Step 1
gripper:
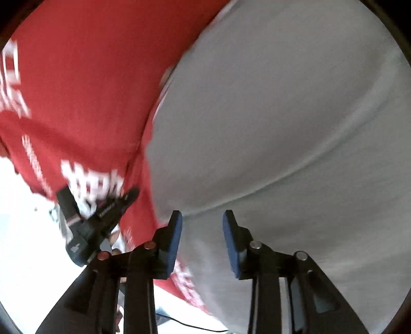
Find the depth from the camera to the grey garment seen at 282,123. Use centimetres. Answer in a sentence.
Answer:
Relative to the camera, the grey garment seen at 282,123 sits at a depth of 10.0 cm.
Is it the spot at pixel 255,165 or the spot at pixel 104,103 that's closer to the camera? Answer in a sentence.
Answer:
In the comparison between the spot at pixel 255,165 and the spot at pixel 104,103, the closer to the camera is the spot at pixel 255,165.
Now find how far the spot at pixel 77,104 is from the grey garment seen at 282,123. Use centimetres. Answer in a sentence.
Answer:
The spot at pixel 77,104 lies at a distance from the grey garment seen at 282,123 of about 32.9 cm.
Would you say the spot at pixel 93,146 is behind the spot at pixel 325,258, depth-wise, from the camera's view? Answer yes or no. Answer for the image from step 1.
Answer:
yes
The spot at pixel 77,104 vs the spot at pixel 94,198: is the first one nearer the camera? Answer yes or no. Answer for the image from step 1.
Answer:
yes
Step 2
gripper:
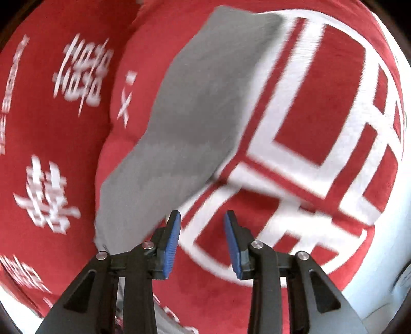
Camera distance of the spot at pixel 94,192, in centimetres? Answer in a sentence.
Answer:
The z-distance from the camera to the spot at pixel 94,192 is 34.6 cm.
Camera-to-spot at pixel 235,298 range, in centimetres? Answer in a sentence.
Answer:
The distance between the lens and the spot at pixel 235,298 is 12.8 cm.
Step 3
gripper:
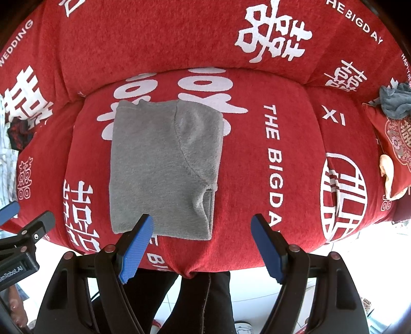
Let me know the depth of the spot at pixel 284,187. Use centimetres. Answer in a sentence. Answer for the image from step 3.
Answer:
Relative to the camera, the spot at pixel 284,187 sits at a depth of 30.1 cm.
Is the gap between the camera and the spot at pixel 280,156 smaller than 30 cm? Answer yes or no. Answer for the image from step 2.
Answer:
yes
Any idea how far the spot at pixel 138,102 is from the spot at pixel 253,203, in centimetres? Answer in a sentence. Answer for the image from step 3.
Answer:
Measured in 3D, the distance from the spot at pixel 138,102 to the spot at pixel 253,203 is 33.9 cm.
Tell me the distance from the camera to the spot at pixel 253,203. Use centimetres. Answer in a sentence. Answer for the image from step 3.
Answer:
The spot at pixel 253,203 lies at roughly 29.7 cm from the camera.
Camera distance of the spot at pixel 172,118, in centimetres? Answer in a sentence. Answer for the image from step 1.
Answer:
Looking through the camera, the spot at pixel 172,118 is about 22.1 cm away.
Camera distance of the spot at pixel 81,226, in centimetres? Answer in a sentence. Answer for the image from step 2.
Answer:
Looking through the camera, the spot at pixel 81,226 is about 33.6 cm away.
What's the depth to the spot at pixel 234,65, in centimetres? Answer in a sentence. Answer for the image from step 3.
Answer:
Seen from the camera, the spot at pixel 234,65 lies at a depth of 33.3 cm.
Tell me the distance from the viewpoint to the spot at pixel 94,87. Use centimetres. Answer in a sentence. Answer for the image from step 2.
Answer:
Relative to the camera, the spot at pixel 94,87 sits at a depth of 24.2 cm.
